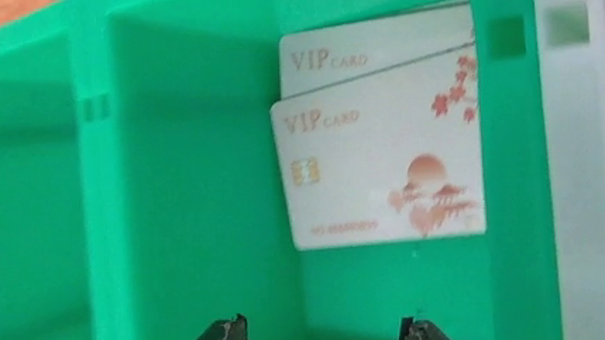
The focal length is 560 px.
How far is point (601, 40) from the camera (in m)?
0.085
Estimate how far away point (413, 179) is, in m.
0.177
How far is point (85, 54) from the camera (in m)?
0.160
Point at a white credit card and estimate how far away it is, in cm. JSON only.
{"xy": [320, 57], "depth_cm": 19.3}
